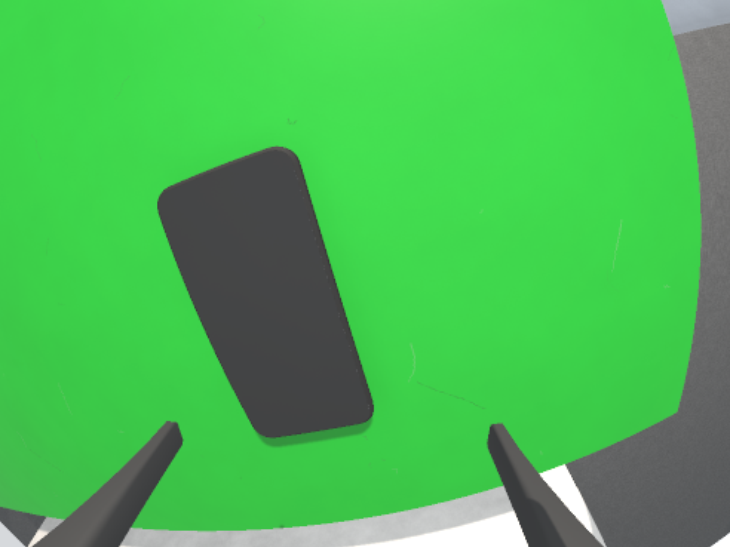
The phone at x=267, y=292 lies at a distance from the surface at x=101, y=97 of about 5 inches.
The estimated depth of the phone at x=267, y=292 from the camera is 6 inches.
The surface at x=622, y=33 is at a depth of 5 inches.
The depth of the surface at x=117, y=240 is 6 inches.
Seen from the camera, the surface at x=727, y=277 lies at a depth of 39 inches.
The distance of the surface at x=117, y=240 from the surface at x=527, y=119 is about 8 inches.
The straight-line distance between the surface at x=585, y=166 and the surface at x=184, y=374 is 9 inches.
